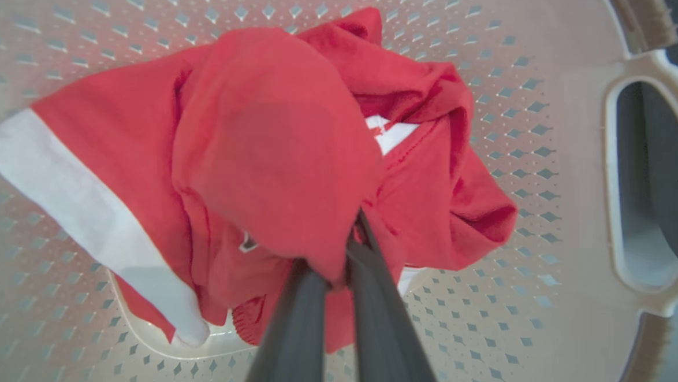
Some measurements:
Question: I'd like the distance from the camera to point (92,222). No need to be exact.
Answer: 13cm

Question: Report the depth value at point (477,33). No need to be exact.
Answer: 14cm

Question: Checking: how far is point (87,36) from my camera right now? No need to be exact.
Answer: 11cm

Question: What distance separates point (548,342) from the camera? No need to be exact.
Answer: 14cm

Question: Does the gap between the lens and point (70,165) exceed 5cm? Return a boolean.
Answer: true

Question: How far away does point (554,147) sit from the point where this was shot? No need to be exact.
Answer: 14cm

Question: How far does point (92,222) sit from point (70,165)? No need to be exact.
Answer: 3cm

